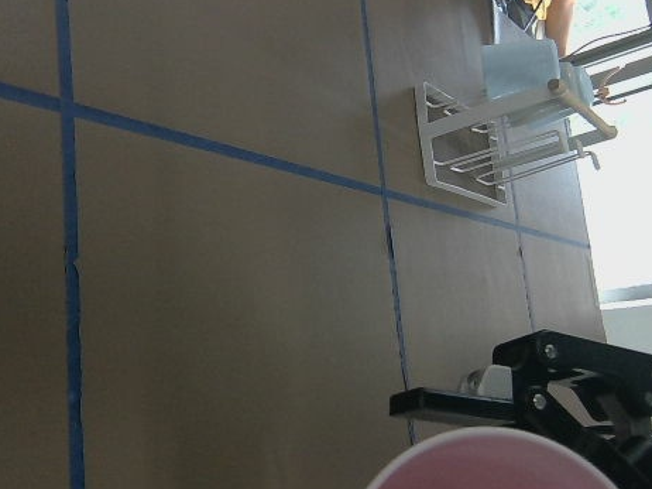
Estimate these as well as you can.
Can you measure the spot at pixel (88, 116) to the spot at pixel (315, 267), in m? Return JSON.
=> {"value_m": 0.253}
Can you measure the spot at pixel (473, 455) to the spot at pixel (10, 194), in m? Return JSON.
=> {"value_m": 0.300}
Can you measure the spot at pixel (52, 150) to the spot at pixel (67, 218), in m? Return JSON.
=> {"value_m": 0.044}
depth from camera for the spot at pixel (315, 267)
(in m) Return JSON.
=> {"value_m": 0.607}
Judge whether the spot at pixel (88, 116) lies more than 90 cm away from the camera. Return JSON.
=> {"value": false}
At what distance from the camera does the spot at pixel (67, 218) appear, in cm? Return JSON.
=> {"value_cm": 40.5}
